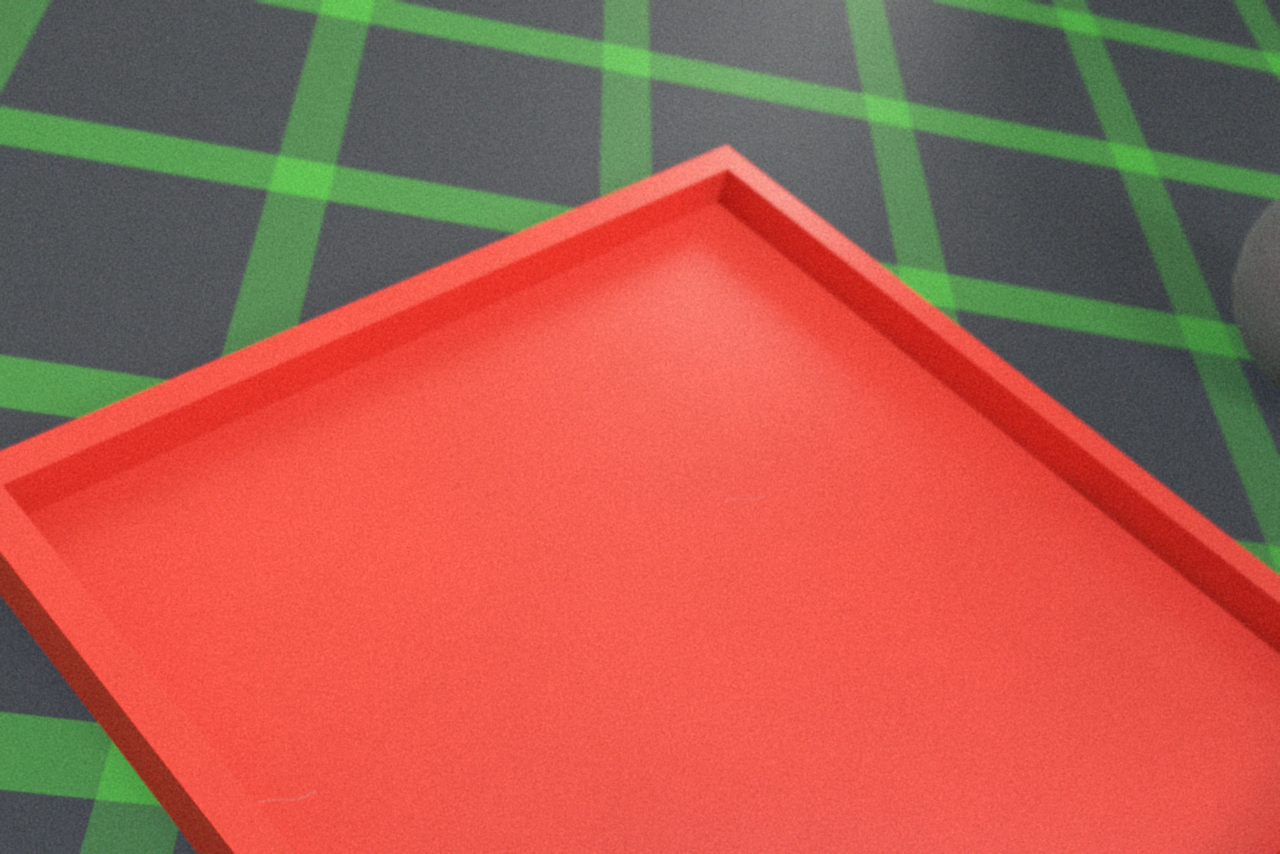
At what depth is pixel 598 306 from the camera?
219mm

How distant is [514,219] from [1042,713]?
113mm

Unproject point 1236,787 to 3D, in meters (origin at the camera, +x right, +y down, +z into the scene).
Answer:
(0.077, 0.046, 0.183)

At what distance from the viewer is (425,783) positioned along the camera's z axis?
15.8 centimetres

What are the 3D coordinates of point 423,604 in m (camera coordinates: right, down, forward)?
(-0.026, 0.022, 0.174)

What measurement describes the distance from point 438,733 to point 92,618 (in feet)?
0.13

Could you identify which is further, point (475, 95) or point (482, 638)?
point (475, 95)

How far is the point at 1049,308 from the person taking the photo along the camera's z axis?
0.820 feet

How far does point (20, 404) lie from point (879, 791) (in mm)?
119

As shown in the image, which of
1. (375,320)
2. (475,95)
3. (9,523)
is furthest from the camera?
(475,95)

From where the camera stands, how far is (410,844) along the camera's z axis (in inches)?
6.02

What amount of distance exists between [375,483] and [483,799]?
47 mm

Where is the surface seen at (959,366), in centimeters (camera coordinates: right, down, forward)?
(4.9, -0.9, 22.1)

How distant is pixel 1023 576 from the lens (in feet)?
0.66

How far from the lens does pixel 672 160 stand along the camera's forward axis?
0.26 metres

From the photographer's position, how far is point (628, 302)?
0.725 ft

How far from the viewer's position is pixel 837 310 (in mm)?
231

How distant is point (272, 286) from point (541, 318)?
0.04m

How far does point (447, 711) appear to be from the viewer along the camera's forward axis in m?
0.17

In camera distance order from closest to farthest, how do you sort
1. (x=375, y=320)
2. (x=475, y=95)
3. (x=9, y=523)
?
(x=9, y=523) → (x=375, y=320) → (x=475, y=95)

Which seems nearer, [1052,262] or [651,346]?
[651,346]

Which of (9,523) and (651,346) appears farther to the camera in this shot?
(651,346)

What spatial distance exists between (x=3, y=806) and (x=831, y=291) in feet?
0.47
